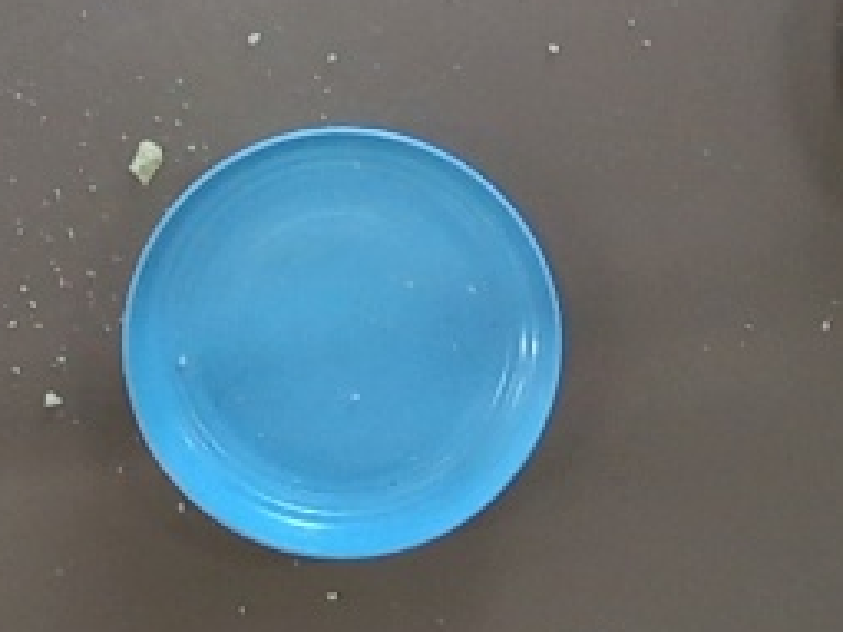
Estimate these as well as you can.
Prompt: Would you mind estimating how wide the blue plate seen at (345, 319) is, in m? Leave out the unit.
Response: 0.196

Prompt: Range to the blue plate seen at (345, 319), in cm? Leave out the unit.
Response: 59.2

